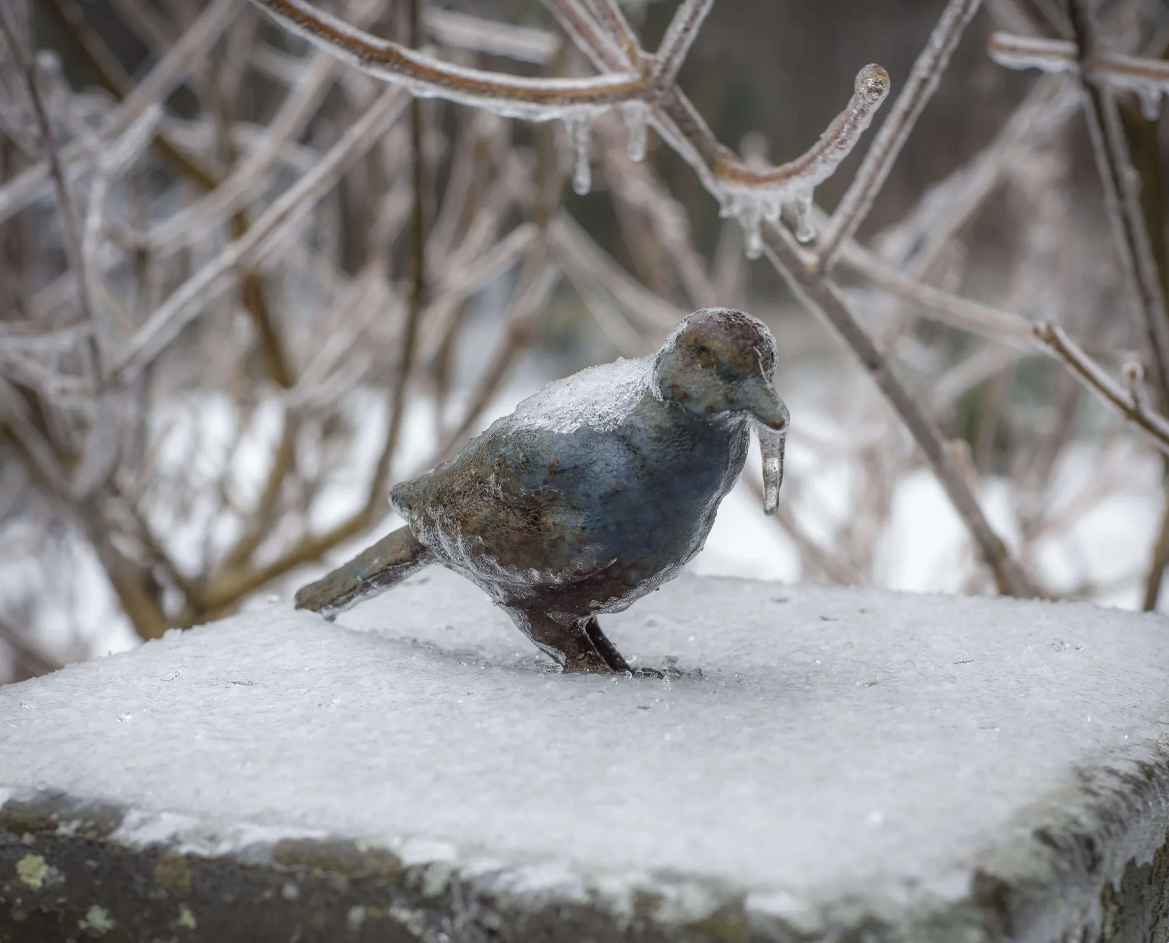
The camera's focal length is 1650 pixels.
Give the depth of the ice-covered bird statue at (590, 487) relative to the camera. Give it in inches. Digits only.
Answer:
23
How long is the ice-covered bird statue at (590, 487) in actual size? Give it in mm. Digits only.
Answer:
180
